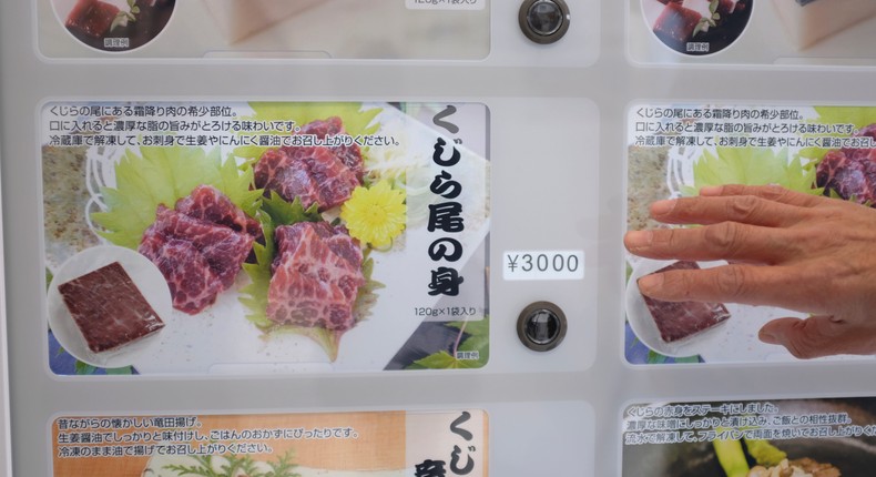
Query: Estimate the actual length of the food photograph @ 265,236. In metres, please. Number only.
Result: 0.215
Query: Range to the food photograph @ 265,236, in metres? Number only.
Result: 0.419
